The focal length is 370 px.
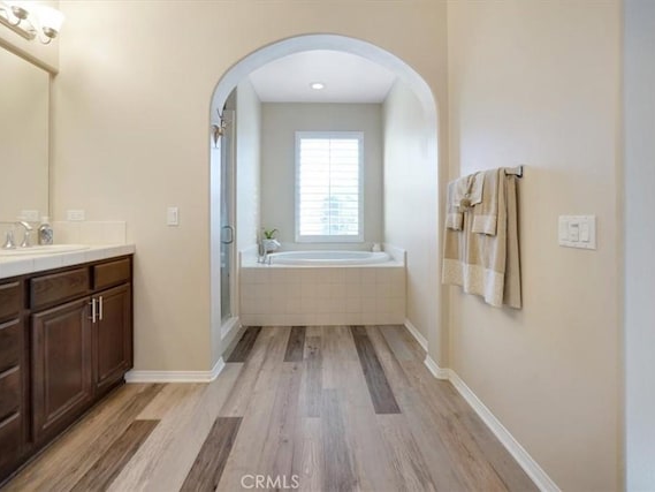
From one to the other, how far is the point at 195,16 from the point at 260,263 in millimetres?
2399

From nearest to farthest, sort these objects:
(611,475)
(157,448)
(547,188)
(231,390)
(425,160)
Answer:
1. (611,475)
2. (547,188)
3. (157,448)
4. (231,390)
5. (425,160)

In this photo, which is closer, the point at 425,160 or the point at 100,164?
the point at 100,164

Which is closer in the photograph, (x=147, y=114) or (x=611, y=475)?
(x=611, y=475)

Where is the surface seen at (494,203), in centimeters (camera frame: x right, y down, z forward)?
(77, -20, 171)

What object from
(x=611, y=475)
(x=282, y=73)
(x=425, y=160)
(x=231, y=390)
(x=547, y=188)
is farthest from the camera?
(x=282, y=73)

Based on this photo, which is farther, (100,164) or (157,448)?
(100,164)

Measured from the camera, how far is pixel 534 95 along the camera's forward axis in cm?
152

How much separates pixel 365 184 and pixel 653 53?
4.32m

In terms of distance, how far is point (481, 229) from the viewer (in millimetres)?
1808

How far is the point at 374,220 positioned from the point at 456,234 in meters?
3.18

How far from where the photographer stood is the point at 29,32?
2.25 meters

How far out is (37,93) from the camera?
7.78ft

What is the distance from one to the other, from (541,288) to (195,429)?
179cm

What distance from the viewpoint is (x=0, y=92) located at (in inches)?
84.6

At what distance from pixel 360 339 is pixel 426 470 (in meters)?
1.84

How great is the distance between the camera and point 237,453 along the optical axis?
1.71 m

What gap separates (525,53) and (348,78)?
3.10m

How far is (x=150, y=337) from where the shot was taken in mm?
2527

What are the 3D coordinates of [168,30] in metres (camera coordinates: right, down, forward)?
(-1.06, -1.44, 2.48)

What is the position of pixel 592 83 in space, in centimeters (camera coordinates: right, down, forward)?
(85, -52, 119)

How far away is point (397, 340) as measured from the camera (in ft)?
11.1

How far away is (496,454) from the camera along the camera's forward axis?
1.69 metres
